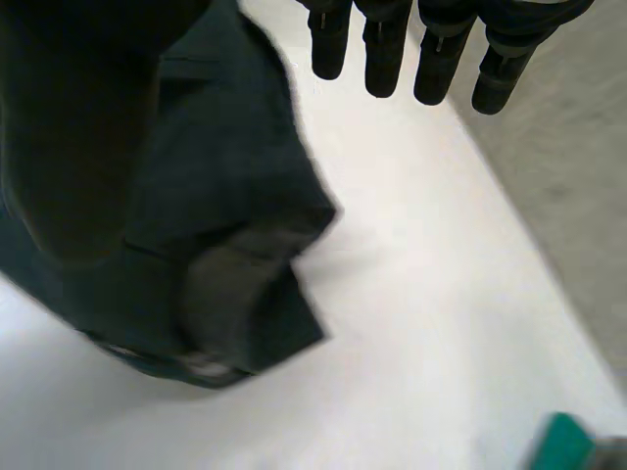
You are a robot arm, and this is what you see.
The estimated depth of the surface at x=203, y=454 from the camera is 22.3cm.
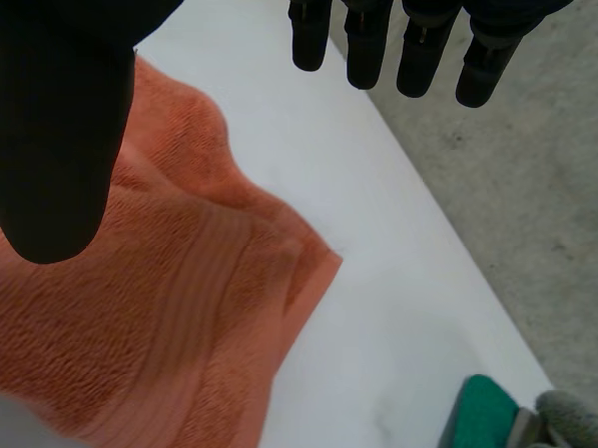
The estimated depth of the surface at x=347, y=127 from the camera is 51.2cm.
